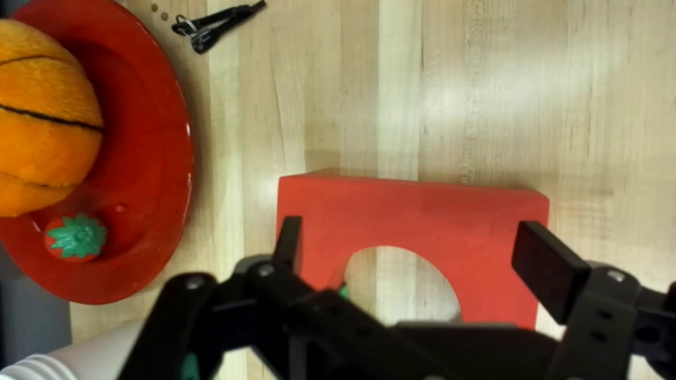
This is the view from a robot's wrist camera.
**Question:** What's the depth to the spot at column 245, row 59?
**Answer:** 28.5 centimetres

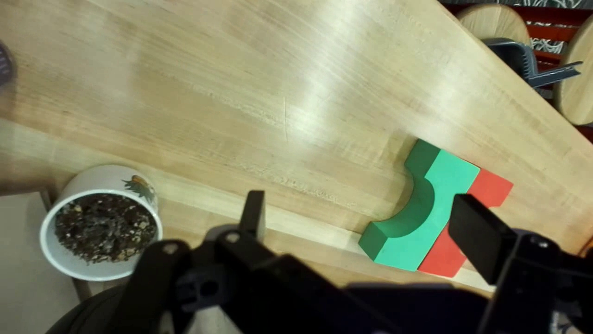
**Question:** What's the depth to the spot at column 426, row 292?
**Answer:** 9.3 centimetres

